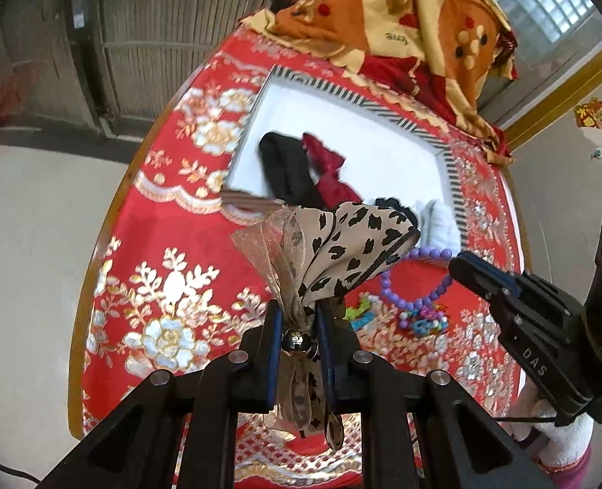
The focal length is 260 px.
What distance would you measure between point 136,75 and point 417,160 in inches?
42.23

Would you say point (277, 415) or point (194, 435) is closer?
point (194, 435)

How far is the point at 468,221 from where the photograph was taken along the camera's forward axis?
0.396 meters

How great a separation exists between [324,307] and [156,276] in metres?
0.178

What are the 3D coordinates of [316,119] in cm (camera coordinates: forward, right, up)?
(33.5, 2.3, 17.8)

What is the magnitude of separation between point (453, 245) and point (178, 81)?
1048mm

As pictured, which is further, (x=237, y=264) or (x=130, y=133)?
(x=130, y=133)

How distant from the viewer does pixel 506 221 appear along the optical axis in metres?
0.461

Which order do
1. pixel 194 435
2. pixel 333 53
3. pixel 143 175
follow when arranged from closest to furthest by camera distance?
pixel 194 435 → pixel 143 175 → pixel 333 53

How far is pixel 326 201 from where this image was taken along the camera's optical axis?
0.822ft

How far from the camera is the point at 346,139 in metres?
0.340

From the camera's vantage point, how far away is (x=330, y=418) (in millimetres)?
103

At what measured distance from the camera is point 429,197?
363 millimetres

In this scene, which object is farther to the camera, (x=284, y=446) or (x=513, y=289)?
(x=284, y=446)

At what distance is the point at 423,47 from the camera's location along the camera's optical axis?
0.416 metres

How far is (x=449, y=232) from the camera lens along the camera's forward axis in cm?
30.0

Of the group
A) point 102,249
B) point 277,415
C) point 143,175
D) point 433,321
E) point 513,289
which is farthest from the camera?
point 433,321

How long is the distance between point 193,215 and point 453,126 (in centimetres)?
60.1

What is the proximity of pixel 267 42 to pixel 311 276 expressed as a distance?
0.491 metres

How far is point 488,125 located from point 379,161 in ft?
1.556

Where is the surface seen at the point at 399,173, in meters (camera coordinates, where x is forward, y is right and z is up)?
(0.356, 0.149, 0.107)

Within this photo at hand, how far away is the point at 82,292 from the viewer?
178mm

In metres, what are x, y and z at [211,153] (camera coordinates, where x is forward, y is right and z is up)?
(0.269, -0.103, 0.105)
